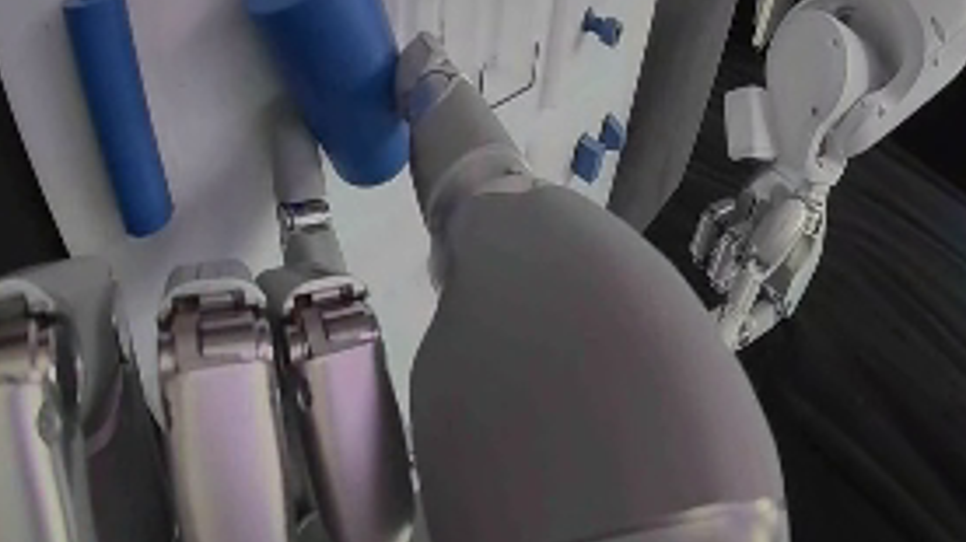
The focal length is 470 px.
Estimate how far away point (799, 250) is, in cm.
33.0
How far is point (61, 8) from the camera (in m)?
0.081
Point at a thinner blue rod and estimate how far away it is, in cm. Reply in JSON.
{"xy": [117, 110], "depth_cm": 9.4}
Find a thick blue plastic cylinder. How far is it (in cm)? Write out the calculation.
Position in the image: (330, 54)
Edge pixels: (280, 75), (393, 38)
Size in the image = sqrt((393 - 280)^2 + (75 - 38)^2) = 119 px
Physical size ≈ 3.1 cm
Depth = focal length * physical size / size in the image = 470 * 3.1 / 119 = 12.2 cm
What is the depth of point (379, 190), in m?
0.187
